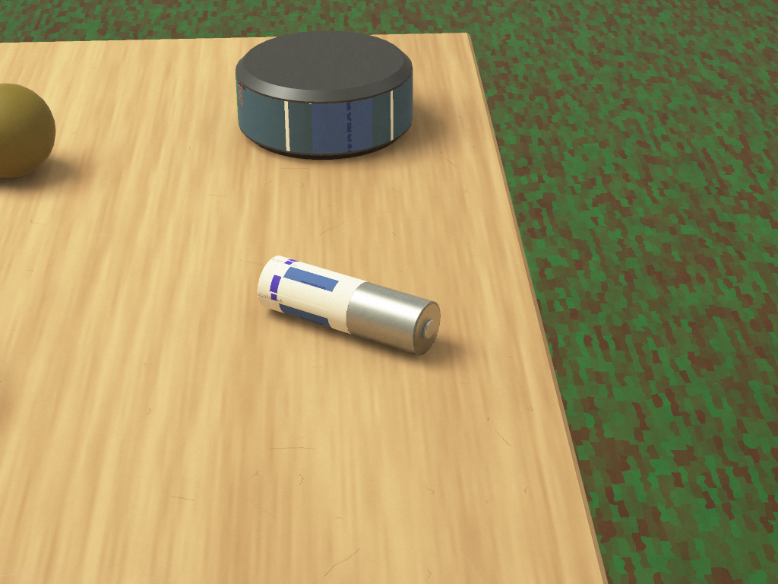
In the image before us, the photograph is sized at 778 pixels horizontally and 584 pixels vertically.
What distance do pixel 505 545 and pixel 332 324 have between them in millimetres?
137

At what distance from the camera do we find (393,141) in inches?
29.67

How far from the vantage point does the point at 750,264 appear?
2.600m

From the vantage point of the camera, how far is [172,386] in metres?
0.574

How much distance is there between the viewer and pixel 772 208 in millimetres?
2774

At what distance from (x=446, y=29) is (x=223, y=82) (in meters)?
2.782

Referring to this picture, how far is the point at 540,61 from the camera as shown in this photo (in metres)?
3.381

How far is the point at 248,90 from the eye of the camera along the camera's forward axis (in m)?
0.737

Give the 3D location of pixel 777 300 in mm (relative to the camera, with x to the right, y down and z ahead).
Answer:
(614, 14, 2496)

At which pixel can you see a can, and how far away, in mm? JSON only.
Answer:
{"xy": [324, 94], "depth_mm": 723}

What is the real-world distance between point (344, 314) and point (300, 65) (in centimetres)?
19.7

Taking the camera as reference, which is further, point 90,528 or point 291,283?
point 291,283

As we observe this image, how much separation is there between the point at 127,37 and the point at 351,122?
113.79 inches

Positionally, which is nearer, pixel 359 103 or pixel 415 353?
pixel 415 353

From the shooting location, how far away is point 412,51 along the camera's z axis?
0.860 meters

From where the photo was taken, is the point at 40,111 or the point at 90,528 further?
the point at 40,111

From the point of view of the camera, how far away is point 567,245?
2.659m

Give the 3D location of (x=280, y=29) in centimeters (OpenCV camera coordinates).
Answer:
(-24.4, -59.2, 356.1)
